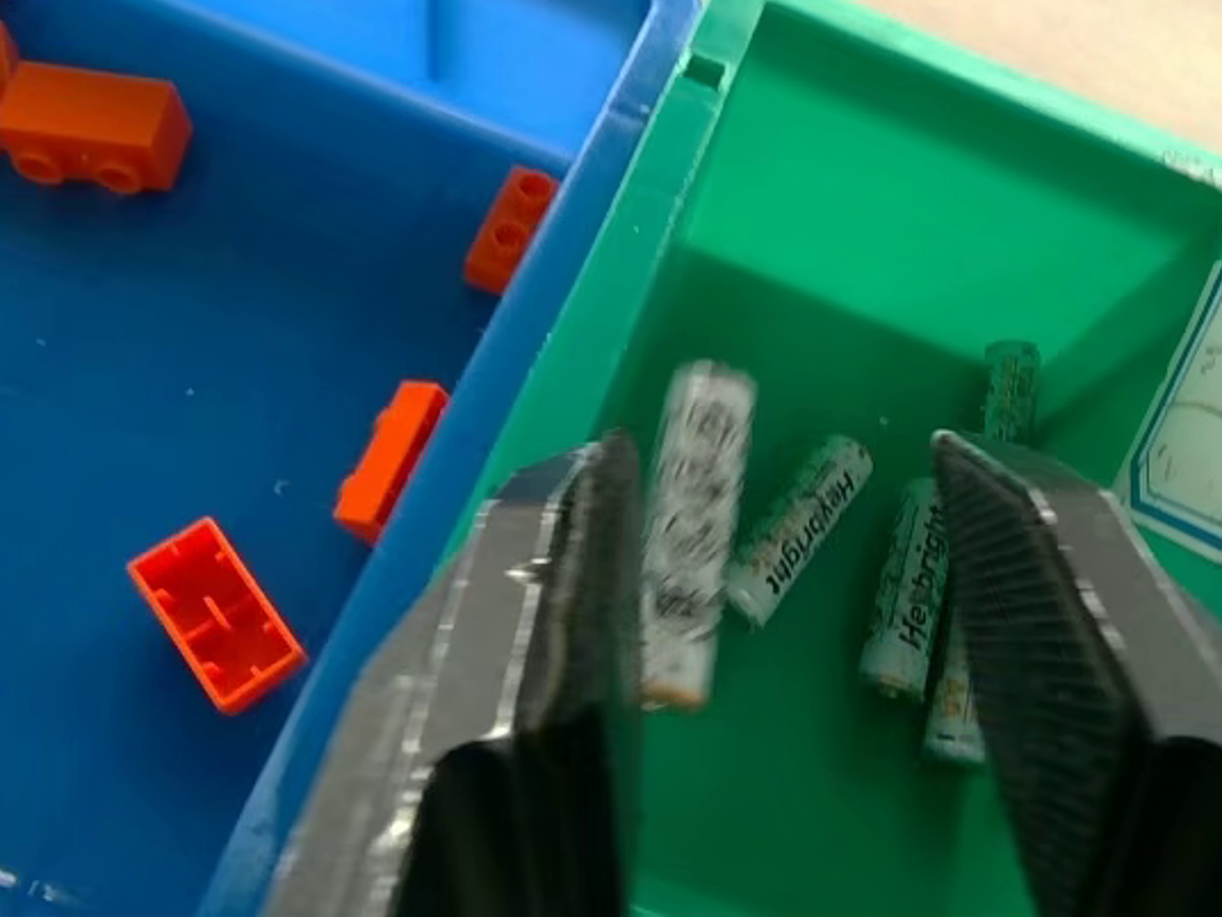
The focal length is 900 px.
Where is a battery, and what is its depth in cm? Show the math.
Pixel: (787, 539)
Edges: (737, 609), (854, 440)
Span in the image = sqrt((854 - 737)^2 + (609 - 440)^2) = 206 px
True span ≈ 4.7 cm
Depth = focal length * true span / span in the image = 900 * 4.7 / 206 = 20.5 cm
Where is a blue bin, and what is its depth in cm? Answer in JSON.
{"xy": [381, 28], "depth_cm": 22.1}
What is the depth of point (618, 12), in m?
0.197
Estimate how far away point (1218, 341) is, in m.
0.167
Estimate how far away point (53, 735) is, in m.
0.157
